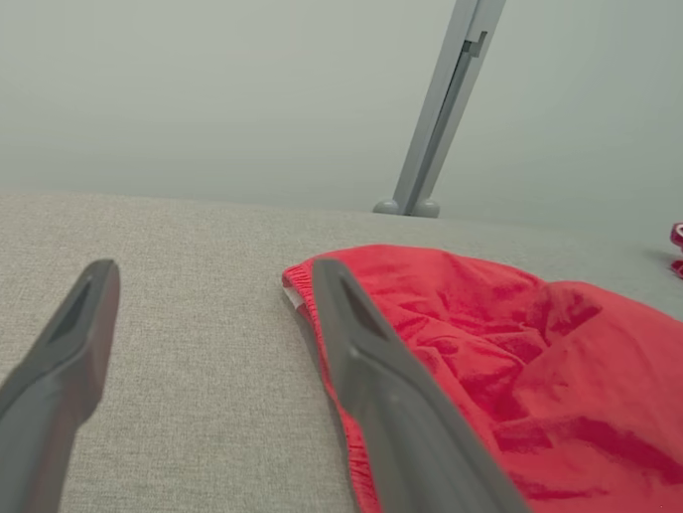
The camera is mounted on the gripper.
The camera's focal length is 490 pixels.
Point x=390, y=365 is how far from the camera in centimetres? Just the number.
7.9

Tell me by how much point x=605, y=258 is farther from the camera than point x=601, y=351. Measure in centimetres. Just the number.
24.0

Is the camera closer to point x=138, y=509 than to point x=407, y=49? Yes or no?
Yes

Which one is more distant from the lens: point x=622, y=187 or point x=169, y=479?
point x=622, y=187

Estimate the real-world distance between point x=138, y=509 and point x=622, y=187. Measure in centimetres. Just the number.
92.7

